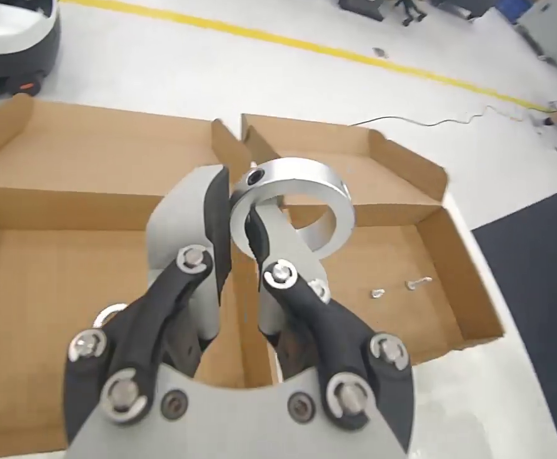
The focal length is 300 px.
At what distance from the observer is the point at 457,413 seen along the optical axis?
0.469m

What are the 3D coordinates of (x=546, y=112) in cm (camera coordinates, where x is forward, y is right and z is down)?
(348.2, 305.6, -132.1)

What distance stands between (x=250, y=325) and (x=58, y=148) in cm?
35.0

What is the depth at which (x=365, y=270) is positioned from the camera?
0.498 m

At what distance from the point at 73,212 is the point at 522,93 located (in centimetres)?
454.7

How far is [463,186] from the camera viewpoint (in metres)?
2.126

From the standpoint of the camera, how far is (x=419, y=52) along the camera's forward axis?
272.5 centimetres

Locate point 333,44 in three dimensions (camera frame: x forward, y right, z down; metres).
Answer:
(2.170, 0.425, -1.397)

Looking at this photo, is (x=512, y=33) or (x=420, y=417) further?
(x=512, y=33)

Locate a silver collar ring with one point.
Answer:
(295, 203)

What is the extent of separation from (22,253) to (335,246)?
350 millimetres

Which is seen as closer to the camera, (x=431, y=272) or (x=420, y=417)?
(x=420, y=417)

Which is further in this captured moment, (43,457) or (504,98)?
(504,98)

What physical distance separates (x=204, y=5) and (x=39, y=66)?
120.5 cm

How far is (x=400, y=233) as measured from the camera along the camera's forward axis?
22.26 inches

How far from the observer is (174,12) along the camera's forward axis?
1.585 meters

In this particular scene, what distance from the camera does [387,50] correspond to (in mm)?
2472

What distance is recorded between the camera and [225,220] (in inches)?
4.65
